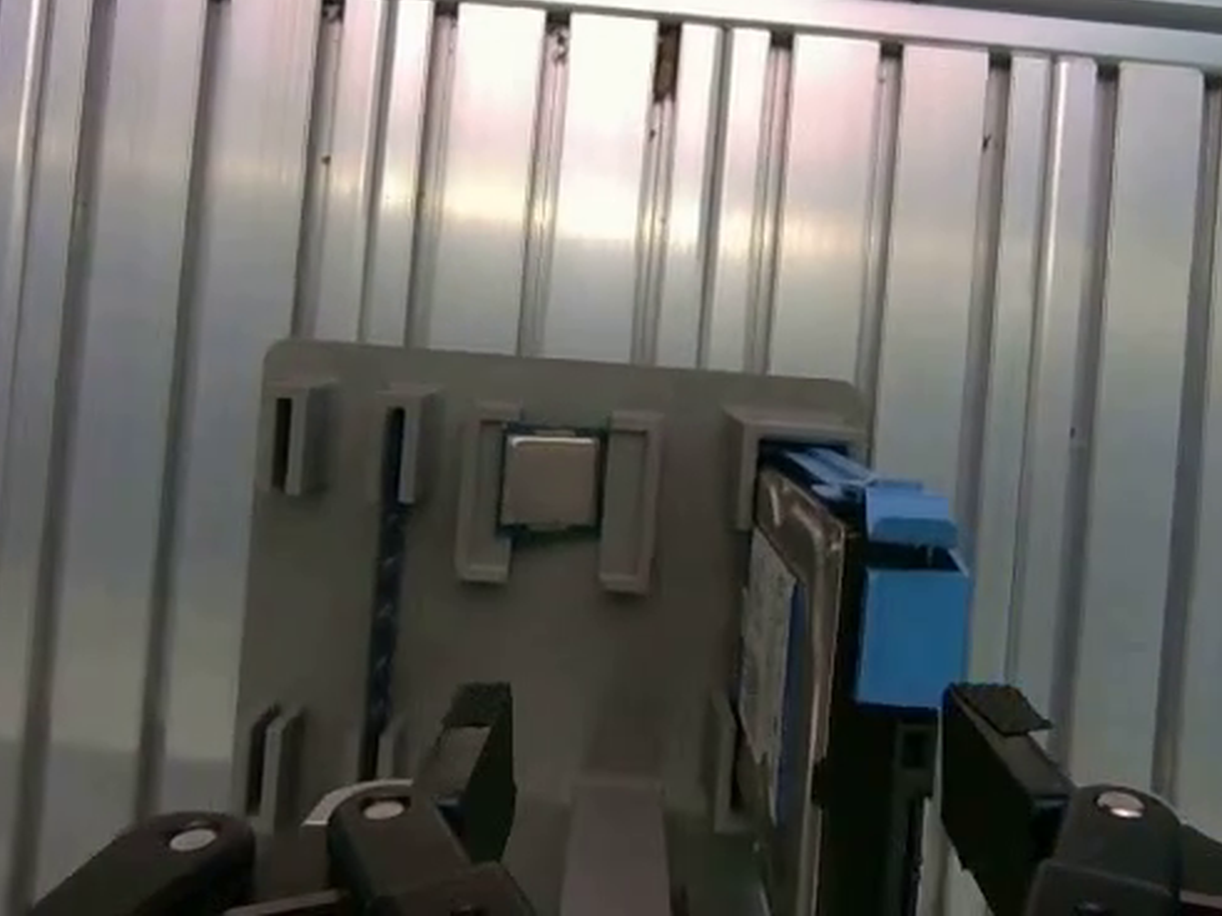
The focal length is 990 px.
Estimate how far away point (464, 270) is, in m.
0.347
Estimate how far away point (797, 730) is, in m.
0.216
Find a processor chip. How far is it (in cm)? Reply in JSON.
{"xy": [548, 476], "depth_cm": 32.9}
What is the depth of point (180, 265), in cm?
34.5
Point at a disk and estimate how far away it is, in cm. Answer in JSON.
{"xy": [800, 643], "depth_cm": 22.3}
